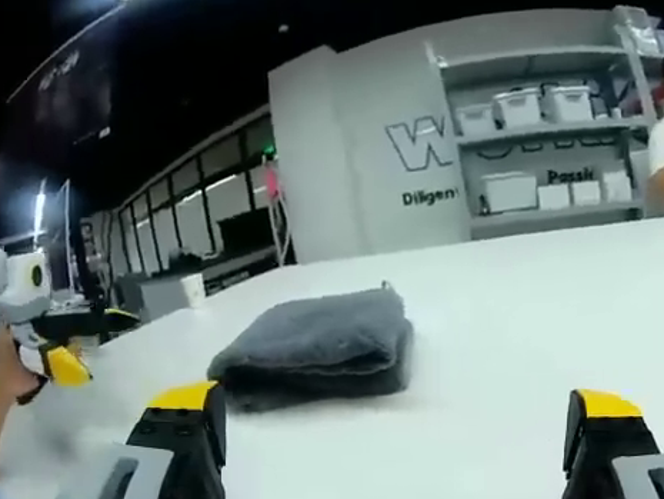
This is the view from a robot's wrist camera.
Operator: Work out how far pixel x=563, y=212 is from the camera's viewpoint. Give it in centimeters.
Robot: It's roughly 157.3 centimeters from the lens.
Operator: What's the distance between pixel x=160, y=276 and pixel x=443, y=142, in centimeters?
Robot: Close to 275.3 centimeters.
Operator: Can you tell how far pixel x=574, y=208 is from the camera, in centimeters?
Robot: 152.2 centimeters.
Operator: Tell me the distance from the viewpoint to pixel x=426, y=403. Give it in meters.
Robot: Maybe 0.209 meters.
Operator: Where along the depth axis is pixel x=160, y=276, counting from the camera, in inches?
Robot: The camera is 95.8 inches from pixel x=160, y=276.
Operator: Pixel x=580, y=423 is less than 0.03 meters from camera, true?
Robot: No
